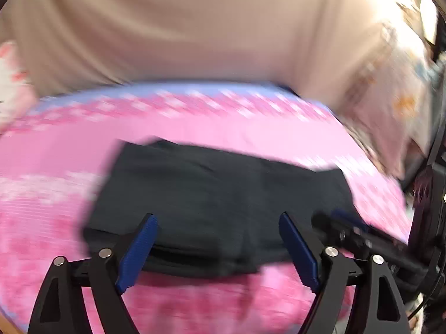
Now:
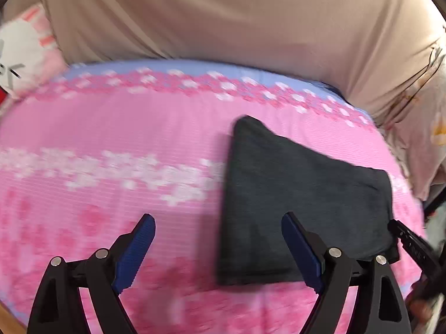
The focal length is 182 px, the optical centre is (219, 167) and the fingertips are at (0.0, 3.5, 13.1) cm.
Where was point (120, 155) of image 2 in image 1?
[84, 175]
